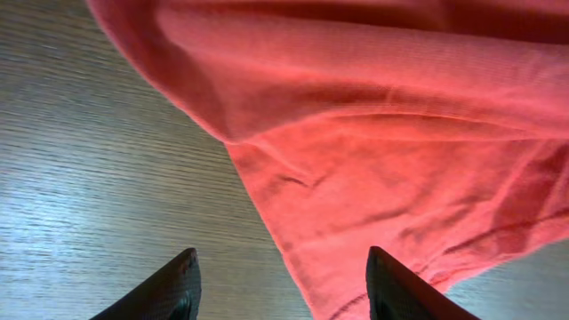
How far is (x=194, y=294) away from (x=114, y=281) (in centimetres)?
9.7

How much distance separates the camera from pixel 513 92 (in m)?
0.14

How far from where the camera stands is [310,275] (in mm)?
167

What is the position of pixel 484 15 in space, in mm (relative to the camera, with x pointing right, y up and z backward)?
(87, 64, -125)

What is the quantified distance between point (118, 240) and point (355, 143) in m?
0.13

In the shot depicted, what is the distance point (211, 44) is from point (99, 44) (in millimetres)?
45

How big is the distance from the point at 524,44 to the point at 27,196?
24.2 cm

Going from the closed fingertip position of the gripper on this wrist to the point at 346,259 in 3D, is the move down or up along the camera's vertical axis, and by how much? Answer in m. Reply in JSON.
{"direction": "down", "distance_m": 0.023}

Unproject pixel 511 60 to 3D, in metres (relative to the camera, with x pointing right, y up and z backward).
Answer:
(0.105, 0.047, -0.133)

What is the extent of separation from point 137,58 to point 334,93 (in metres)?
0.09

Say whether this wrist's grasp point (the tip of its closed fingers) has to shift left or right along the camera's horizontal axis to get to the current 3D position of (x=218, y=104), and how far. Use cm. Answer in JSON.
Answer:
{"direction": "left", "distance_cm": 2.9}

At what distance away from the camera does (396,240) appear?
0.16 meters

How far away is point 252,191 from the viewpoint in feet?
0.47

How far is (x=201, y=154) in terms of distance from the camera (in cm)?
13.6

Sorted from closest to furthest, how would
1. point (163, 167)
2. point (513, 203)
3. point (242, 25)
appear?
point (242, 25)
point (163, 167)
point (513, 203)

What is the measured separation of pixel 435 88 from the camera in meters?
0.13

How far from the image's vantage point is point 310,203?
0.15m

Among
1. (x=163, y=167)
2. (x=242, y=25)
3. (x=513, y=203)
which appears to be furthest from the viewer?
(x=513, y=203)

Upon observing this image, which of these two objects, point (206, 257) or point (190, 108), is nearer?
point (190, 108)

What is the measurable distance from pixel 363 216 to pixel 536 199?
0.10 meters

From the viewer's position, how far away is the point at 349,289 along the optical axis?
0.17 meters

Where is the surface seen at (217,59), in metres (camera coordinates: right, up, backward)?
(-0.029, 0.043, -0.122)

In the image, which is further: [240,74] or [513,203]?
[513,203]

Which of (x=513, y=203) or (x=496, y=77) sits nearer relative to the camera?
(x=496, y=77)

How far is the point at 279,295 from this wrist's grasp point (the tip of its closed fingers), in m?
0.09

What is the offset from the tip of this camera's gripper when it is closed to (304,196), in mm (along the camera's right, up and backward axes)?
(11, 15, -53)

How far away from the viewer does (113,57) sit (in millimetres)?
118
